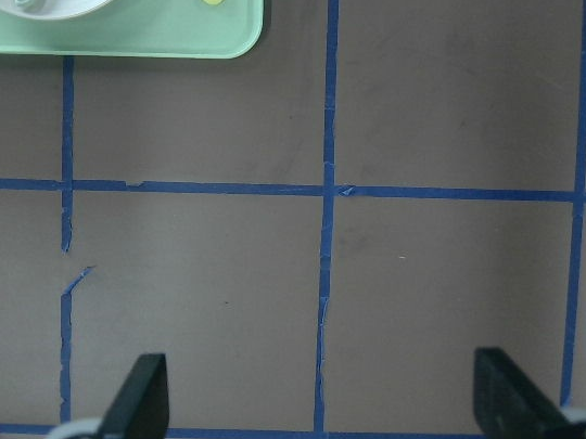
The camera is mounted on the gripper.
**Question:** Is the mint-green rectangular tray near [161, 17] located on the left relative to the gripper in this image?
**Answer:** Yes

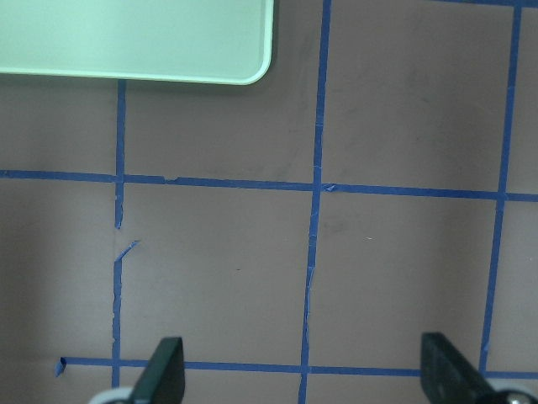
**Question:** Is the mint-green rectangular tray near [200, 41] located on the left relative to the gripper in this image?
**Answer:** Yes

